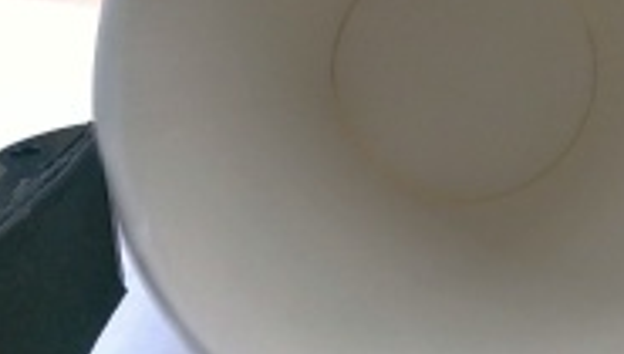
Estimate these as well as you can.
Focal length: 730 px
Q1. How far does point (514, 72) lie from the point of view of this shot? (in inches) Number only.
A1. 4.7

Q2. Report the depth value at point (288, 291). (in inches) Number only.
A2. 3.8

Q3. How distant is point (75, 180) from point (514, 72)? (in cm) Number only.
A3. 7.0

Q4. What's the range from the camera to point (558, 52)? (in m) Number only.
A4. 0.115

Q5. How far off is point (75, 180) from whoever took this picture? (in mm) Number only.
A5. 90

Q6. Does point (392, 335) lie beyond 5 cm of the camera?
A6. yep

